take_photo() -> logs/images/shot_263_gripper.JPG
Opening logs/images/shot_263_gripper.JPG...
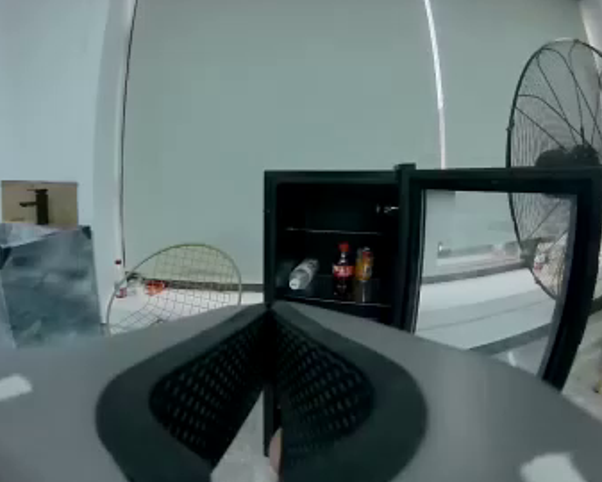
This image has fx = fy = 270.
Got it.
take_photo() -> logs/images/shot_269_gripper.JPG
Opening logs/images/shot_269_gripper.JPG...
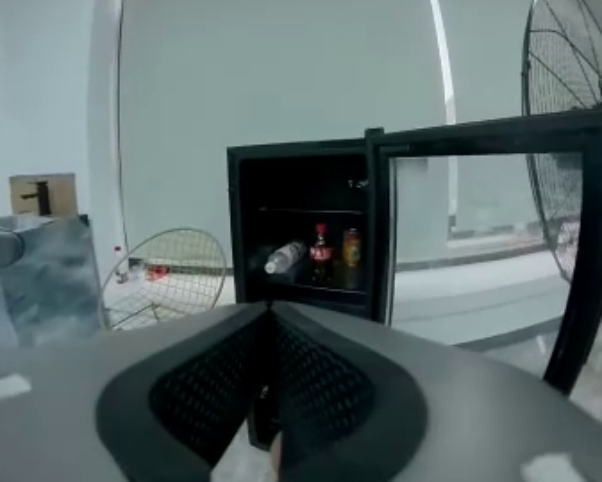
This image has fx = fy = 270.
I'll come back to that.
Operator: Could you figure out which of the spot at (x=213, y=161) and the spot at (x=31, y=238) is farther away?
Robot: the spot at (x=213, y=161)
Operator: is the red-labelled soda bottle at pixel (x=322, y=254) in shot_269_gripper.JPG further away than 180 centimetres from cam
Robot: no
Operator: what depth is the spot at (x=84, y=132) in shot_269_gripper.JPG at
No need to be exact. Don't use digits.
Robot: ninety-nine centimetres
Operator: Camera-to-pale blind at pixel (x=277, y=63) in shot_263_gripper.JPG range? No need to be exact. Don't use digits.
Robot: one hundred sixteen centimetres
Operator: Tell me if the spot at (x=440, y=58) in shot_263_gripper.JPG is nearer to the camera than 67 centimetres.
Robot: no
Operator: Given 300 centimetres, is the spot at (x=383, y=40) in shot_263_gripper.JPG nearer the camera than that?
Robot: yes
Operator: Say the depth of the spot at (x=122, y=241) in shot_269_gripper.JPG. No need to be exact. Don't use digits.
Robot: one hundred thirty-four centimetres
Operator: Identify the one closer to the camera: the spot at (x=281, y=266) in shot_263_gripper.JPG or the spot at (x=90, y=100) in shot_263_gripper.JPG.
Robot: the spot at (x=281, y=266) in shot_263_gripper.JPG
